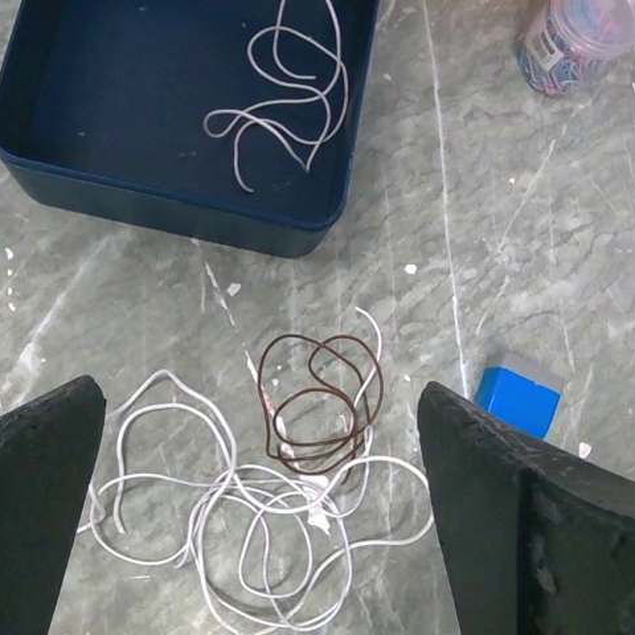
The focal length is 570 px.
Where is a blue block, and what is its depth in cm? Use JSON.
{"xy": [523, 386], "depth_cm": 33.7}
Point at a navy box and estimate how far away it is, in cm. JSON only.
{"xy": [121, 66], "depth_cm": 34.8}
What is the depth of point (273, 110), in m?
0.358
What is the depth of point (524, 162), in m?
0.385
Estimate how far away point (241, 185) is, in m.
0.343
